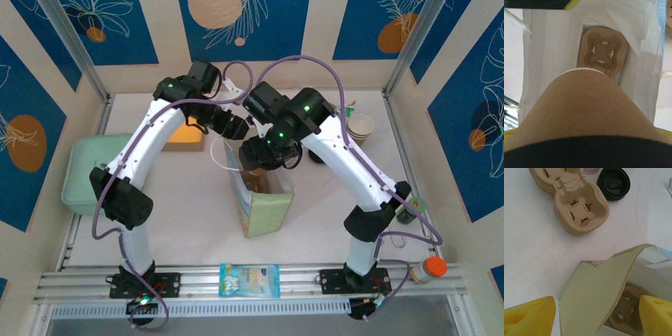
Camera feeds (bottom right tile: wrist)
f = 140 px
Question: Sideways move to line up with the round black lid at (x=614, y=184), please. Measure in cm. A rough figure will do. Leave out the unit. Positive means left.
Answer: -5

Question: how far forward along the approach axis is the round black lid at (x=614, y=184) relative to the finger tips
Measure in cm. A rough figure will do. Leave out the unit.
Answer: 36

